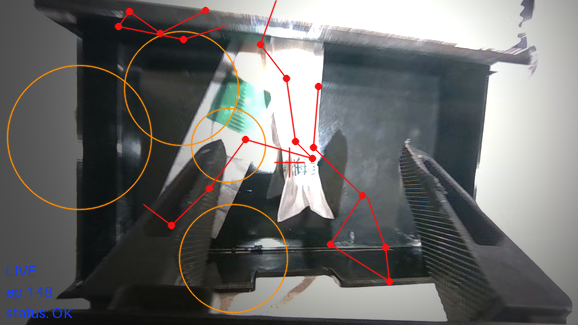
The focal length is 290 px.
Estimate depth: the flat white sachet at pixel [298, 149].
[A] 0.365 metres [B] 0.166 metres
B
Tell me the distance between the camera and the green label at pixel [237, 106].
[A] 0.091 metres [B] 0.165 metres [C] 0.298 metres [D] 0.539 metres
B
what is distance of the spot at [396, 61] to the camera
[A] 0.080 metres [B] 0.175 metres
B
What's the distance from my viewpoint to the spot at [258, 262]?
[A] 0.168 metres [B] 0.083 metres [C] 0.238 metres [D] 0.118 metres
A
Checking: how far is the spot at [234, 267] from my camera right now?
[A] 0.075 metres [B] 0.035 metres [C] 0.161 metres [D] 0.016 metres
C
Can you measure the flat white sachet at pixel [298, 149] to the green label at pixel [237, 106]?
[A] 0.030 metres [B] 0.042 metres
B
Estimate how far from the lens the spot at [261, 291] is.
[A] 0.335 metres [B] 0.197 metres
B
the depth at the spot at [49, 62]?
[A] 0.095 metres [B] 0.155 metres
B
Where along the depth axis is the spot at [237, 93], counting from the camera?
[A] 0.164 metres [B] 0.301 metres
A
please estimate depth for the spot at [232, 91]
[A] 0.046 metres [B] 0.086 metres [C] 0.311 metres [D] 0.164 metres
D
